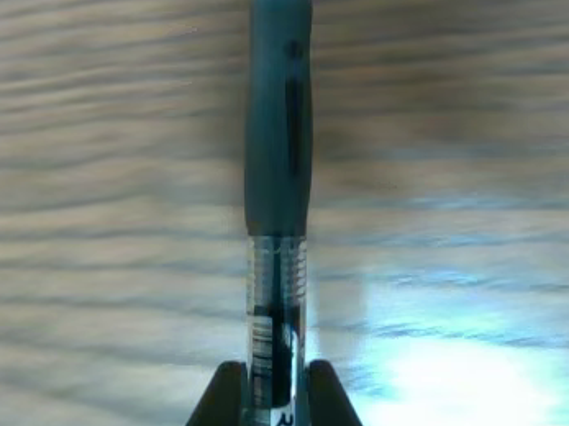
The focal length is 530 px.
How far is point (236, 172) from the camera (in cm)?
14.4
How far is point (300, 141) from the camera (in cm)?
8.6
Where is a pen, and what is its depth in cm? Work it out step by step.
Pixel: (279, 77)
Opposite edges: (245, 201), (307, 201)
Span in the image = 307 - 245 = 62 px
Actual span: about 1.0 cm
Depth = focal length * actual span / span in the image = 530 * 1.0 / 62 = 8.5 cm
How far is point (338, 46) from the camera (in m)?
0.133
